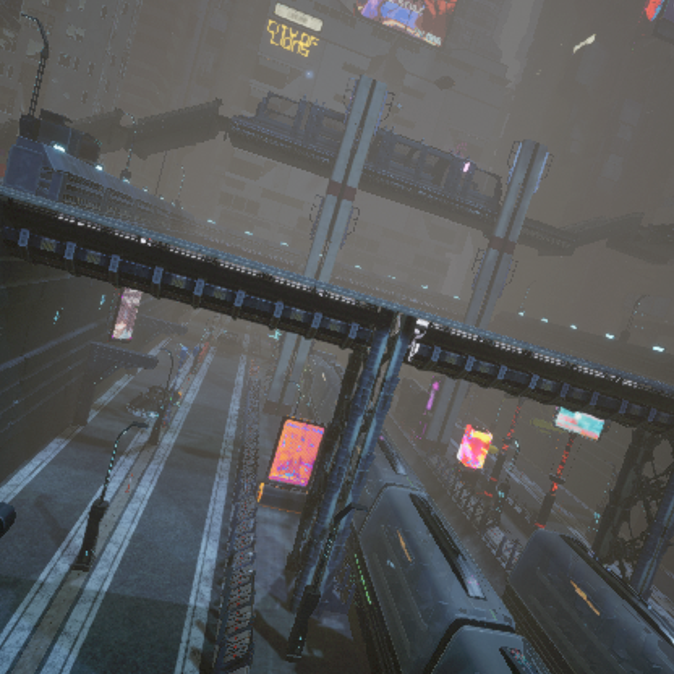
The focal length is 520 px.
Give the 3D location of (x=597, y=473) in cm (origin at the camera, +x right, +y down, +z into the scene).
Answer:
(2196, 1154, 4315)

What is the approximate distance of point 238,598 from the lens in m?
18.7

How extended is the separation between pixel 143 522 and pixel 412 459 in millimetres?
25830

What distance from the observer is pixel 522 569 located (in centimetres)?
2217

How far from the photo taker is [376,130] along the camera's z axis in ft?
131

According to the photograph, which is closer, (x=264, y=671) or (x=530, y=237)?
(x=264, y=671)

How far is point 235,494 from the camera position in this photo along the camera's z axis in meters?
26.2

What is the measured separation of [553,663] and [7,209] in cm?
2366

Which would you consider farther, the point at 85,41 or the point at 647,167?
the point at 647,167

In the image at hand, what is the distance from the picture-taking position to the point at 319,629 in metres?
19.1

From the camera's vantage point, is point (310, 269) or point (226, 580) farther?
point (310, 269)

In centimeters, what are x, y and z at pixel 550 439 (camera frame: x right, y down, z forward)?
(2020, 973, 4851)

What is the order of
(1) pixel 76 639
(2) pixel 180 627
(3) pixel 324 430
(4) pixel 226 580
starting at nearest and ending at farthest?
1. (1) pixel 76 639
2. (2) pixel 180 627
3. (4) pixel 226 580
4. (3) pixel 324 430

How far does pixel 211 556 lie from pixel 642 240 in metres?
43.9

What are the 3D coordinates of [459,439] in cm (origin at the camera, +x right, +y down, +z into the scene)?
(1250, 1046, 5234)

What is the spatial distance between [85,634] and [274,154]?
35.4 m

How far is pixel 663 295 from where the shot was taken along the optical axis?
6110 centimetres

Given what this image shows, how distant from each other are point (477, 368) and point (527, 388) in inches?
84.5

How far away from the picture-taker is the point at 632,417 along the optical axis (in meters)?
20.4

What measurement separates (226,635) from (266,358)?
159ft

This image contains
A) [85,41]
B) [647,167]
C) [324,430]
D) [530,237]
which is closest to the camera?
[324,430]

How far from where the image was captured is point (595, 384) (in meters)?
19.5

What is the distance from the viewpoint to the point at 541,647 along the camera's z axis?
63.0 ft
